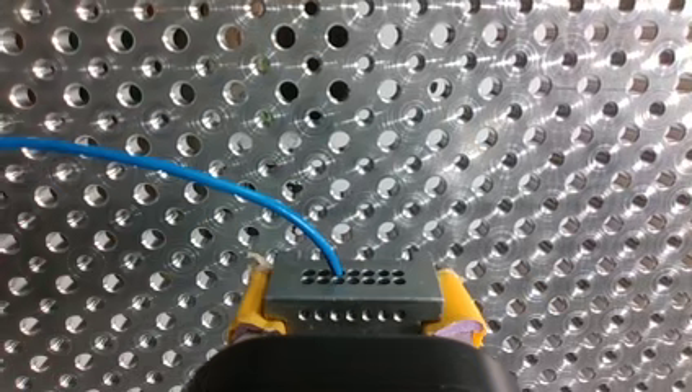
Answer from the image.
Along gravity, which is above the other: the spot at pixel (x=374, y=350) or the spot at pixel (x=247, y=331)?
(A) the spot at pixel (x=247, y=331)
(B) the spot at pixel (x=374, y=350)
(B)
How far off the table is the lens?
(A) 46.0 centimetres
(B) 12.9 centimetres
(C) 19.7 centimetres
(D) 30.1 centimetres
(C)
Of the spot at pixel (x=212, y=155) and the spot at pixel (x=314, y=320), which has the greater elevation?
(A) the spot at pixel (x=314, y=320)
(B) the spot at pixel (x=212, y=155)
(A)
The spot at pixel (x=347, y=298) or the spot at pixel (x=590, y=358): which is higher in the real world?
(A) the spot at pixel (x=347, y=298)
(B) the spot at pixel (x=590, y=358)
(A)
